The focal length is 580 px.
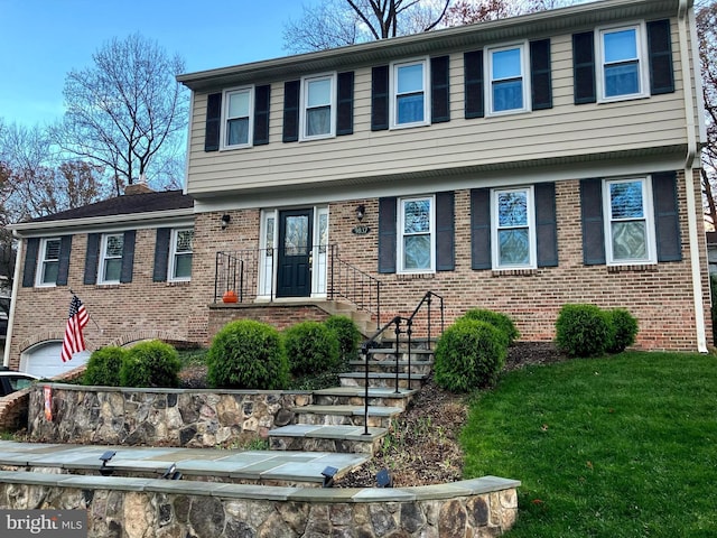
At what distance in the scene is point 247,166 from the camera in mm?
12148

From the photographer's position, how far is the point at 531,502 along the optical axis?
447 cm

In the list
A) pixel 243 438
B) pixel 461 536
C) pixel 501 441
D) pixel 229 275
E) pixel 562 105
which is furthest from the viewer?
pixel 229 275

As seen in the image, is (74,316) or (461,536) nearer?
(461,536)

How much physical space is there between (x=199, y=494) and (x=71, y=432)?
13.0 feet

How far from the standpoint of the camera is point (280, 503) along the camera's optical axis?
418cm

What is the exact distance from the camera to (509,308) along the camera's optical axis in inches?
404

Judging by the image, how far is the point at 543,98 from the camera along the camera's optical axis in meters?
10.3

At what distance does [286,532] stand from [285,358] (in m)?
3.47

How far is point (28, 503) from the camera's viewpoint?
485 centimetres

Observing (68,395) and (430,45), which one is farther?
(430,45)

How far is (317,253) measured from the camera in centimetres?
1193

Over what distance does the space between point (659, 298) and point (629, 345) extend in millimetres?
1169

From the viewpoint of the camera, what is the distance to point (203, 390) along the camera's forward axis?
6.95 m

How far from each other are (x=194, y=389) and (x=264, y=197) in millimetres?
5947

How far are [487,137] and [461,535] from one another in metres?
7.82

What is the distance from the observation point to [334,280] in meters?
11.5

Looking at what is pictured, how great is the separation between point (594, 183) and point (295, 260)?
5.86 metres

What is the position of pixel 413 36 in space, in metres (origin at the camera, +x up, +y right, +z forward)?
(4.37, 1.04, 11.00)

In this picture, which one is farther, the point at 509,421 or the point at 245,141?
the point at 245,141

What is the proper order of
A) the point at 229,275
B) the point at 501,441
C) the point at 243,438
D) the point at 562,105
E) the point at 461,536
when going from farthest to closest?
1. the point at 229,275
2. the point at 562,105
3. the point at 243,438
4. the point at 501,441
5. the point at 461,536

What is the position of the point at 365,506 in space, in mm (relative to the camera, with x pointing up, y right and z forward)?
(-1652, 51, 4078)

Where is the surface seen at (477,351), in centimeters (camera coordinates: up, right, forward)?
(-99, 143, 701)
